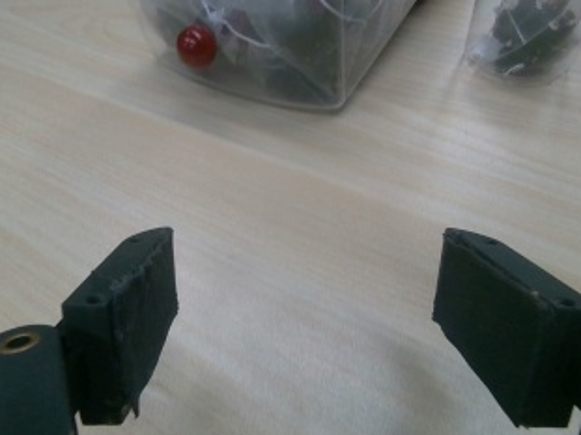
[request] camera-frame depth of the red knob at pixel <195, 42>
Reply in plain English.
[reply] Relative to the camera, the red knob at pixel <195, 42> sits at a depth of 0.172 m.
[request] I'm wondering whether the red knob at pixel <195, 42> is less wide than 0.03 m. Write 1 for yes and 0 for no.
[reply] 1
